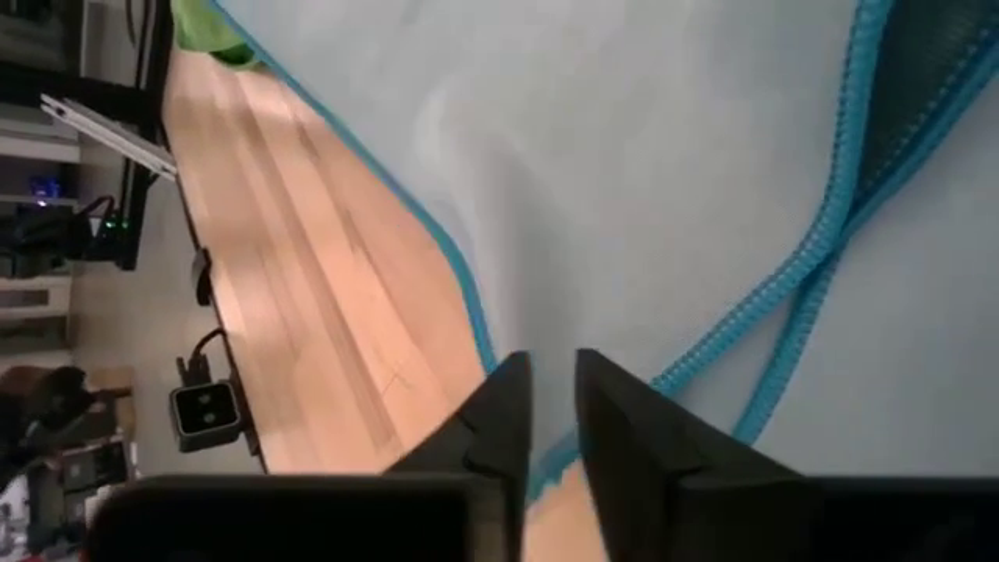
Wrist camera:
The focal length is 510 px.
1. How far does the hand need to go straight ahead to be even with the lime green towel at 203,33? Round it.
31 cm
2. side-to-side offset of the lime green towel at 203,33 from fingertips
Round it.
23 cm left
